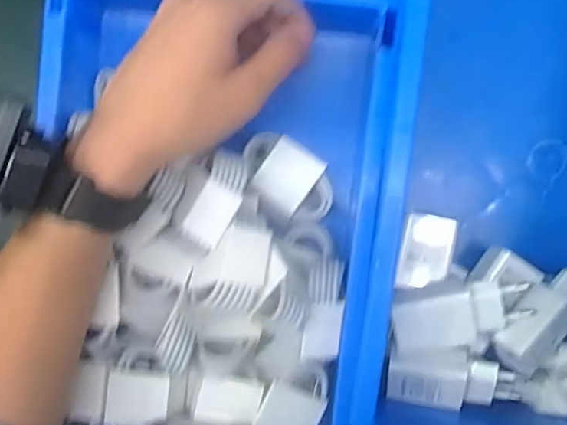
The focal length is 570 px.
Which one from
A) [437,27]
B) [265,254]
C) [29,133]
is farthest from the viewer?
[437,27]

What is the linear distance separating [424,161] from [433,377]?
0.14 meters

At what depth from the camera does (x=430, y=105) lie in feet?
1.26

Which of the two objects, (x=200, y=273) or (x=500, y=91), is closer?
(x=200, y=273)

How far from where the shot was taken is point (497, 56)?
38.7 centimetres

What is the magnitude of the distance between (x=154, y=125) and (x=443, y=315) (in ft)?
0.64

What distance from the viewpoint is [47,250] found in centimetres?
28.6

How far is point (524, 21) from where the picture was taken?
382 millimetres

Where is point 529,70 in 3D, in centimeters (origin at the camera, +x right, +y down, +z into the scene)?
(16.9, -9.7, 39.3)

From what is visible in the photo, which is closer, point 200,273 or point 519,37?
point 200,273

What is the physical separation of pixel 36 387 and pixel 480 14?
0.35 meters

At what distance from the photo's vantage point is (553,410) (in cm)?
35.9

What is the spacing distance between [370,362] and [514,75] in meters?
0.22

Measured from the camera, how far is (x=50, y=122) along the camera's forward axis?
34.2cm

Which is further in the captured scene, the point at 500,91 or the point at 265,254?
the point at 500,91

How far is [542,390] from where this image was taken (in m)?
0.36

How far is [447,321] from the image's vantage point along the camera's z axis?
33.0 cm

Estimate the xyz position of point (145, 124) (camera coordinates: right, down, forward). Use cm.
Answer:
(-6.7, -4.2, 27.9)

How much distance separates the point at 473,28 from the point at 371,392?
24.3cm

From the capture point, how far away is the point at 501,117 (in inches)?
15.69

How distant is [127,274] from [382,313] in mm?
155

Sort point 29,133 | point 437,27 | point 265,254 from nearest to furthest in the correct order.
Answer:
point 29,133 < point 265,254 < point 437,27

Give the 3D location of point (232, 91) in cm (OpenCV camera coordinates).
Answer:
(-2.6, -6.2, 29.7)
